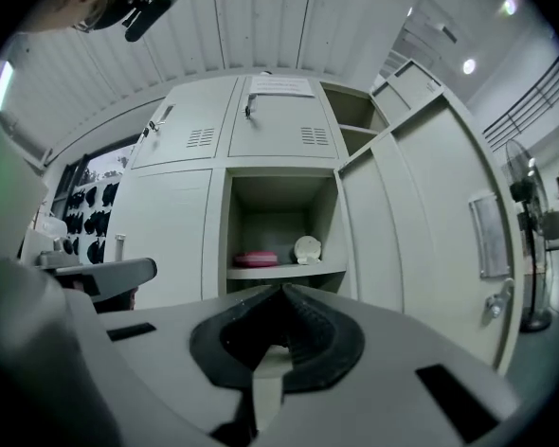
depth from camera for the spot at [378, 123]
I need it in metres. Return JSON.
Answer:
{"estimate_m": 0.462}
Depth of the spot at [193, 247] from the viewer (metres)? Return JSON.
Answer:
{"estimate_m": 0.243}
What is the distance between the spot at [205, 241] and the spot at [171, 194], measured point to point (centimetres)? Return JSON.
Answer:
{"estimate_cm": 13.7}
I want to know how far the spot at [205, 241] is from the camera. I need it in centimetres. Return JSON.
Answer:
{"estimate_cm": 24.8}
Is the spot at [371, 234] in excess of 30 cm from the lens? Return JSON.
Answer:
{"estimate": false}
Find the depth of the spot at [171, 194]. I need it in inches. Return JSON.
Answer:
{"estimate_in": 10.4}
